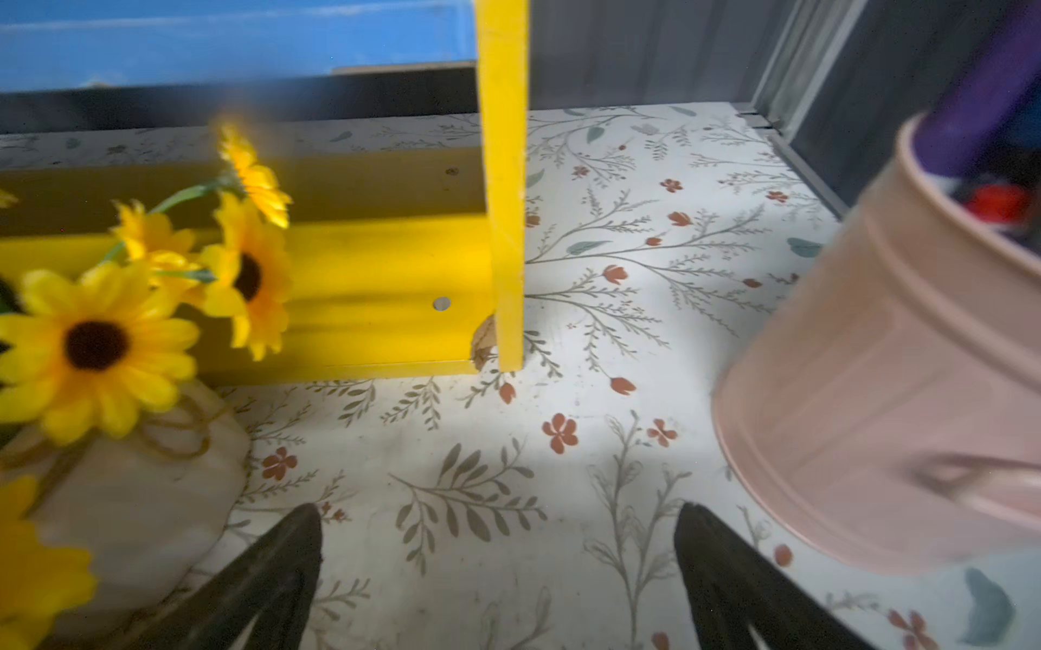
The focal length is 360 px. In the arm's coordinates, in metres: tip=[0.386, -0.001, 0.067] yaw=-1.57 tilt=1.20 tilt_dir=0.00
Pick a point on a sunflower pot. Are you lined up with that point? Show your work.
Sunflower pot: pixel (135, 499)
Where the gripper would land, going straight down: (508, 571)
Error right in the image ≈ -0.113 m
Error up in the image ≈ 0.010 m
Image right, in the arm's axes = (cos(yaw), sin(yaw)) = (cos(-1.57), sin(-1.57)) = (0.001, -1.000)
Image up, in the arm's axes = (-sin(yaw), cos(yaw)) = (1.000, 0.001)
Move = error right × image right + error up × image up = -0.113 × (0.001, -1.000) + 0.010 × (1.000, 0.001) = (0.010, 0.113) m
Goal = tip + move = (0.386, -0.001) + (0.010, 0.113) = (0.396, 0.112) m
Length of the move = √(0.010² + 0.113²) = 0.113 m
Lined up (within 0.02 m)? 0.113 ≥ 0.02, so no
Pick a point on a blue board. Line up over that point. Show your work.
Blue board: pixel (276, 39)
Where the gripper would land, going straight down: (508, 571)
Error right in the image ≈ -0.054 m
Error up in the image ≈ 0.076 m
Image right, in the arm's axes = (cos(yaw), sin(yaw)) = (cos(-1.57), sin(-1.57)) = (0.001, -1.000)
Image up, in the arm's axes = (-sin(yaw), cos(yaw)) = (1.000, 0.001)
Move = error right × image right + error up × image up = -0.054 × (0.001, -1.000) + 0.076 × (1.000, 0.001) = (0.076, 0.054) m
Goal = tip + move = (0.386, -0.001) + (0.076, 0.054) = (0.462, 0.053) m
Length of the move = √(0.076² + 0.054²) = 0.093 m
Lined up before moving (within 0.02 m)? 0.093 ≥ 0.02, so no
